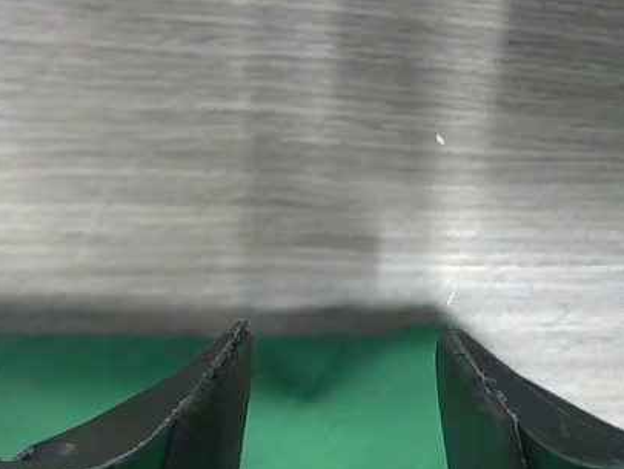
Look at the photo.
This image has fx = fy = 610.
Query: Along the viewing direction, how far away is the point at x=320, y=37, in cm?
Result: About 15.1 centimetres.
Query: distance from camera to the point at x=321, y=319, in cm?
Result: About 17.6 centimetres from the camera.
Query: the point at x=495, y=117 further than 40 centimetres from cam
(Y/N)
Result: N
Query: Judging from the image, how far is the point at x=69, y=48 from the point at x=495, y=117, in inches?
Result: approx 4.3 inches
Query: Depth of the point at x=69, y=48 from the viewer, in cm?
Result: Around 14.5 centimetres.
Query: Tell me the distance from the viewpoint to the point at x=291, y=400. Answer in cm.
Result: 18.3 centimetres, roughly.
